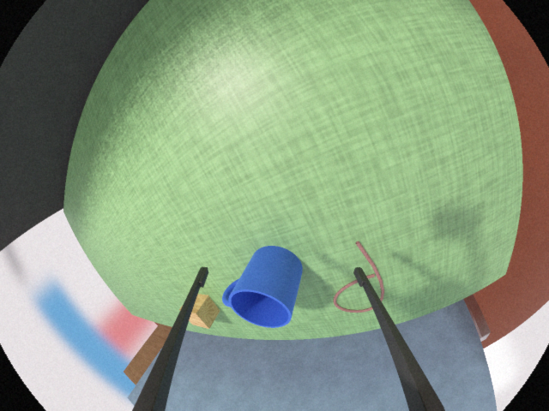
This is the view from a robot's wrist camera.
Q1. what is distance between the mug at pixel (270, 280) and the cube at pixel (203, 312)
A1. Roughly 23.1cm.

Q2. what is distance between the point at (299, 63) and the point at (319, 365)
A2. Roughly 76.4cm.

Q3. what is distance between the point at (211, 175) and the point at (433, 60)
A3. Roughly 29.3cm.

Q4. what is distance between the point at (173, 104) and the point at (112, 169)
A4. Roughly 22.3cm.

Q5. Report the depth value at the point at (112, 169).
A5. The point at (112, 169) sits about 28.6cm away.

